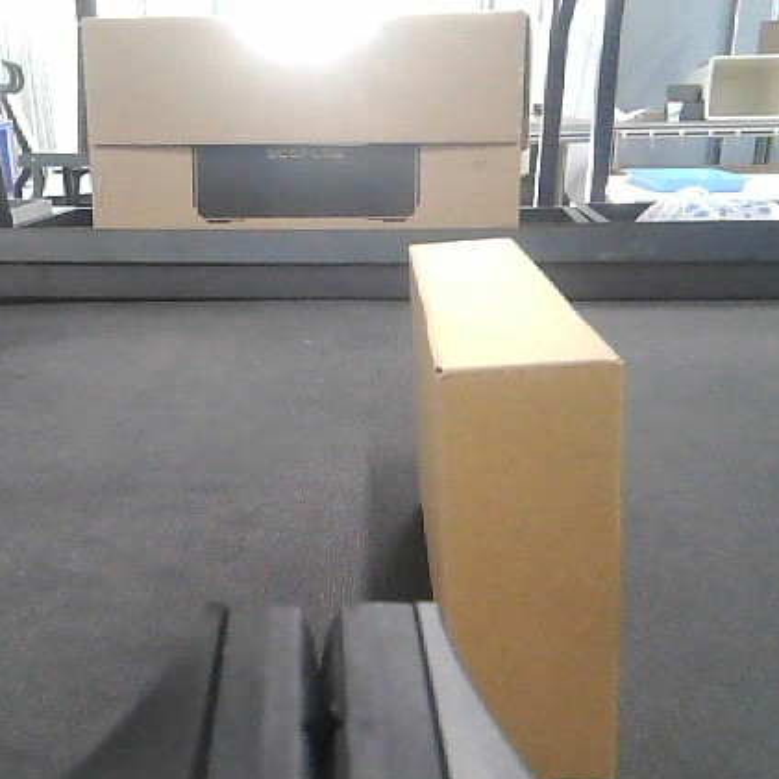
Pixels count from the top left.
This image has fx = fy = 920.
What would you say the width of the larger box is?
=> About 18.0 centimetres, judging by the image.
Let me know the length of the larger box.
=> About 46.6 centimetres, I think.
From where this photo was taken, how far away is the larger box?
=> Looks like 98.5 centimetres.
